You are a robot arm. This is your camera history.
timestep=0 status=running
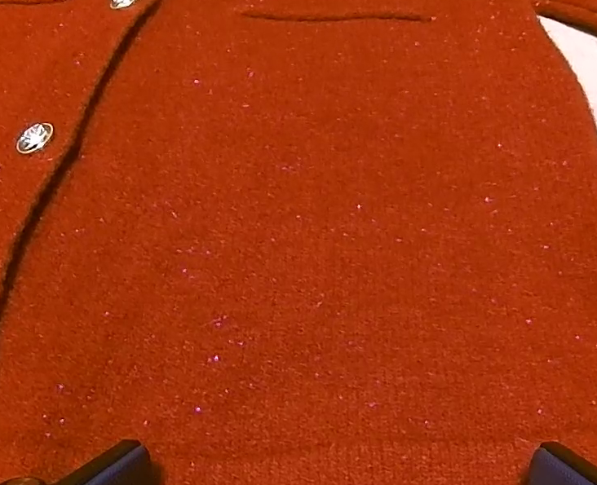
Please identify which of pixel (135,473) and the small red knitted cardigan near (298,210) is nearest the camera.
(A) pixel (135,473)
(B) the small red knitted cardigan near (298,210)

A

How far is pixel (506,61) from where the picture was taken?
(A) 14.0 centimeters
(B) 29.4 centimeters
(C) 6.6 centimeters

B

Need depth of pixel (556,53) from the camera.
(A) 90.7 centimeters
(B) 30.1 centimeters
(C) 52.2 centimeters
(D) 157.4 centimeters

B

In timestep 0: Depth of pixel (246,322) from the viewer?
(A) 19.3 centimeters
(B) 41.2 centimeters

A

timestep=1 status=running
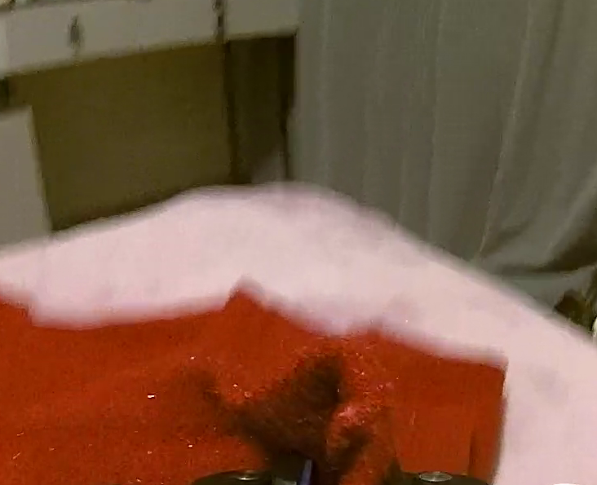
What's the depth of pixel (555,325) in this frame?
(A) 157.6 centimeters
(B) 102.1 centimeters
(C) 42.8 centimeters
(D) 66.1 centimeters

C

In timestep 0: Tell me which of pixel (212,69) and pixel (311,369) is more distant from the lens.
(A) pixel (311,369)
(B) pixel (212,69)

B

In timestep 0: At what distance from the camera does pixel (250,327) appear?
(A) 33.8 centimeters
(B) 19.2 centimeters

B

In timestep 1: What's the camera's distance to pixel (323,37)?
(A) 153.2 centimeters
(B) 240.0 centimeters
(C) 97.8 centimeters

A

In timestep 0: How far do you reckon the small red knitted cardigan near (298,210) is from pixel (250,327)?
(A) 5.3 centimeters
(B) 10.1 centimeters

A

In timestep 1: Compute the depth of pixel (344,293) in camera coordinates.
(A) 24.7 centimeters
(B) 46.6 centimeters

B

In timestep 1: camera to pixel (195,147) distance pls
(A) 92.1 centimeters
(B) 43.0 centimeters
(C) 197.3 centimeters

C

